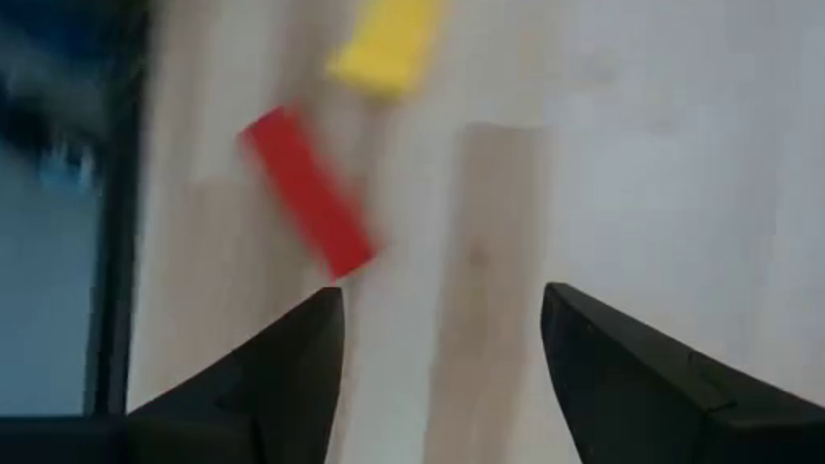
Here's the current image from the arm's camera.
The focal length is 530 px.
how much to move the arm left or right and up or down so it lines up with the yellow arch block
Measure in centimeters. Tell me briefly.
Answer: Shift it 1.0 cm to the left and 6.1 cm up.
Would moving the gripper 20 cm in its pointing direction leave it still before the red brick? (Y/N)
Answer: N.
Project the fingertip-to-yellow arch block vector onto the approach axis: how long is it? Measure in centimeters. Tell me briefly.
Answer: Roughly 14.9 cm.
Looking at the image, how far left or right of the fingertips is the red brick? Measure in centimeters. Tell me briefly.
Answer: About 4.8 cm to the left.
